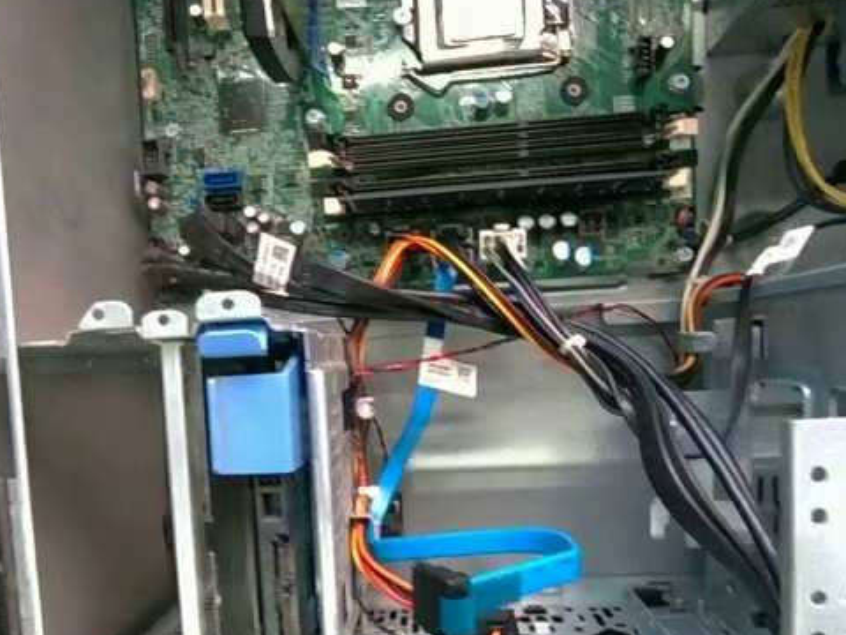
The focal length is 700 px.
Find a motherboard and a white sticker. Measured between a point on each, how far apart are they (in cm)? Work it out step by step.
Motherboard: at (348, 115), depth ≈ 31.1 cm
White sticker: at (277, 253), depth ≈ 24.7 cm
Offset across the image ≈ 8.0 cm
Depth offset = 31.1 − 24.7 = 6.4 cm
Distance = √(offset across the image² + depth offset²) = √(8.0² + 6.4²) = 10.2 cm
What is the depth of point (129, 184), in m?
0.312
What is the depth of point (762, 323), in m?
0.243
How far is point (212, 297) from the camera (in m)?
0.182
